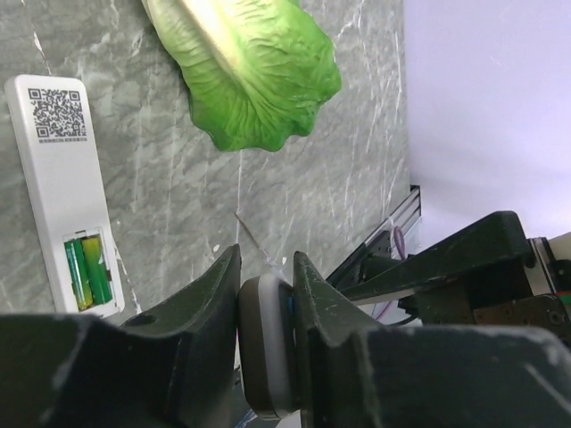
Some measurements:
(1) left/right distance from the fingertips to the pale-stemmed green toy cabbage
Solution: Left: 1.6 centimeters
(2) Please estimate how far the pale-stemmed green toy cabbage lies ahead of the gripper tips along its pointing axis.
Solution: 14.6 centimeters
